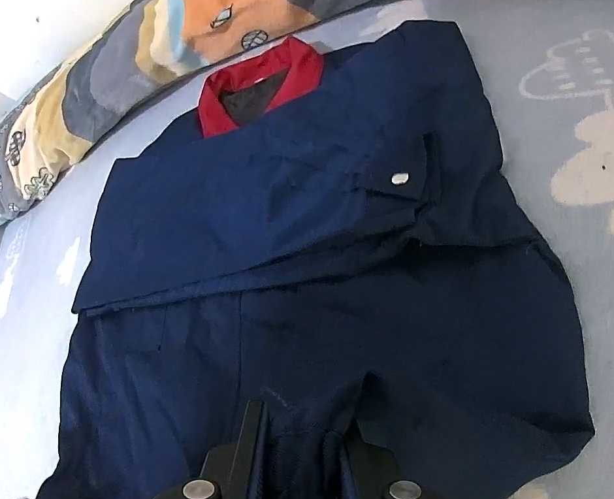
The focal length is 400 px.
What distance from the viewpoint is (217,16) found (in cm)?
45.6

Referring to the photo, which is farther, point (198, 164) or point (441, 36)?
point (198, 164)

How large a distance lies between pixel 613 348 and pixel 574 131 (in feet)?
0.53

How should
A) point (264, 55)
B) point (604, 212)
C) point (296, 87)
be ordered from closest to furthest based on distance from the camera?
1. point (604, 212)
2. point (296, 87)
3. point (264, 55)

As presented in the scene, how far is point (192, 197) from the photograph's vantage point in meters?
0.42

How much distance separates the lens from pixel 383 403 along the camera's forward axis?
128 millimetres

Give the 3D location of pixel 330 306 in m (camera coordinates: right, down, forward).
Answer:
(0.017, 0.041, 0.288)

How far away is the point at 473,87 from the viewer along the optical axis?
0.30m

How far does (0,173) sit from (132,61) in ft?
1.69

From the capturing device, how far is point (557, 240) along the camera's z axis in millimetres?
226

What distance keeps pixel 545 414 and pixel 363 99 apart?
0.978 ft

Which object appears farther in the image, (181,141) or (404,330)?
(181,141)

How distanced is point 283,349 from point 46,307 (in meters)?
0.51

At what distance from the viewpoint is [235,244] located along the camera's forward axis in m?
0.36

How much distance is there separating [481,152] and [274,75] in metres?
0.29

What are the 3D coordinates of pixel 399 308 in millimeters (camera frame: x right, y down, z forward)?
(62, 38, 260)

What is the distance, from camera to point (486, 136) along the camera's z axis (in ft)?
0.89

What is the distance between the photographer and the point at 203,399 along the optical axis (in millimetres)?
311

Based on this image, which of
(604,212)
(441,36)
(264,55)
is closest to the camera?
(604,212)

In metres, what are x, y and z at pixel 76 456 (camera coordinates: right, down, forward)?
(-0.271, 0.231, 0.365)

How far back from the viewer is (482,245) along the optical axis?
0.793ft

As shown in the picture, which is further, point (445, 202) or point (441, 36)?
point (441, 36)

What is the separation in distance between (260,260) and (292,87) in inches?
7.71
